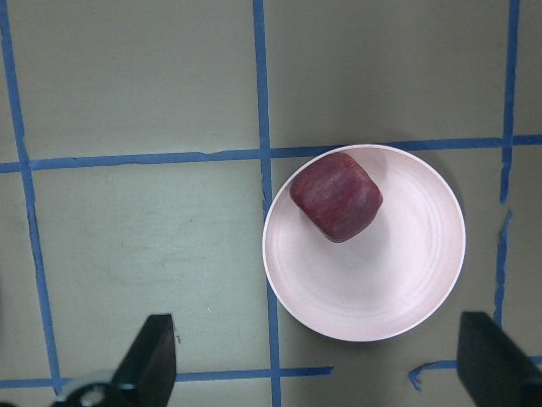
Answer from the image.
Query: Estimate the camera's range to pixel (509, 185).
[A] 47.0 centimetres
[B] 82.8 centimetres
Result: [A] 47.0 centimetres
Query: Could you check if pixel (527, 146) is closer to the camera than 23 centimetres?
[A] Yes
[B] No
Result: [B] No
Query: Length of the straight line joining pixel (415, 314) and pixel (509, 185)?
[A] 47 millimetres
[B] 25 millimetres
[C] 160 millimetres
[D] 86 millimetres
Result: [C] 160 millimetres
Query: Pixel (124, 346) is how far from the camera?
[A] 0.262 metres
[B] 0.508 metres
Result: [B] 0.508 metres
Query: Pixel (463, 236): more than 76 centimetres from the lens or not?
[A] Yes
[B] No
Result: [B] No
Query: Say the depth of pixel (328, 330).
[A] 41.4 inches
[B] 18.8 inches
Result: [B] 18.8 inches
